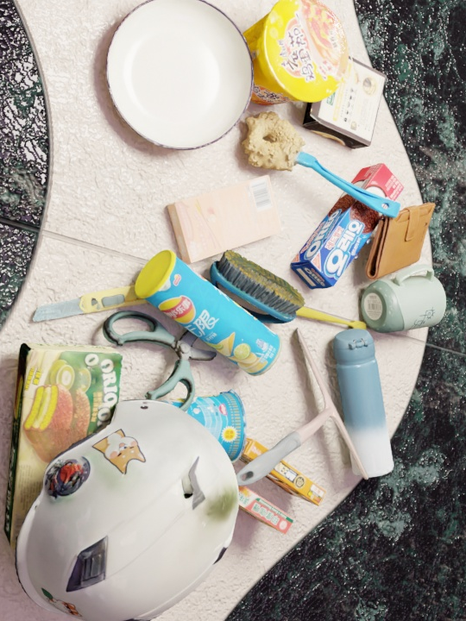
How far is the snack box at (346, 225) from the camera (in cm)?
117.4
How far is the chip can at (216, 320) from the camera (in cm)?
104.4
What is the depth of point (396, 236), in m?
1.184
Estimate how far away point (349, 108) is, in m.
1.133
